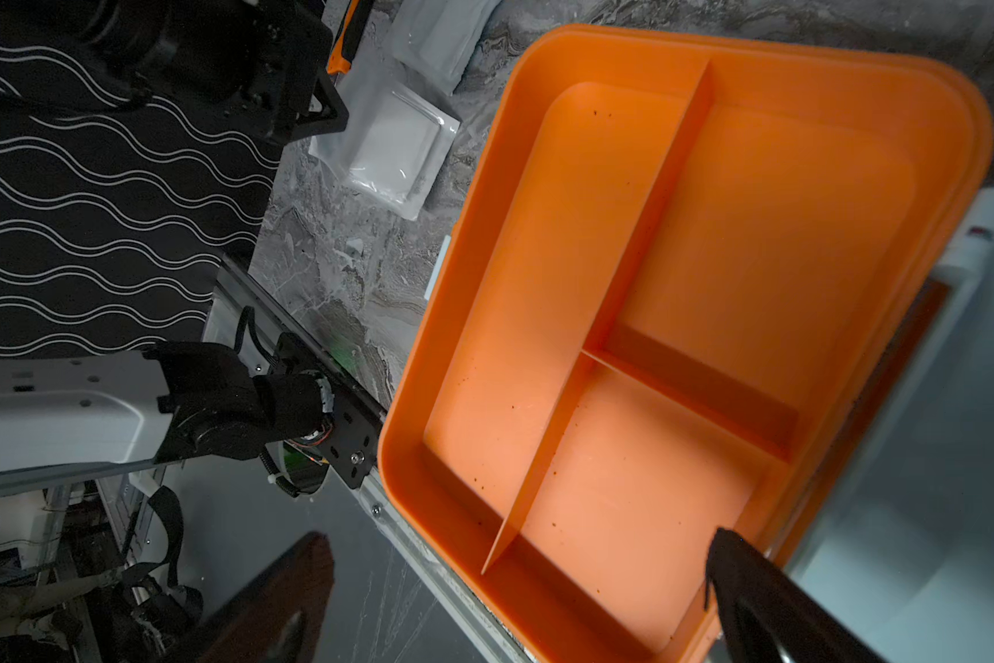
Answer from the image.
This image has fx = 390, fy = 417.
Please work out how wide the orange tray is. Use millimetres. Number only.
164

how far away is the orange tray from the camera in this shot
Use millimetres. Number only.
146

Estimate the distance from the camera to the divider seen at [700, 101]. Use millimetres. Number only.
142

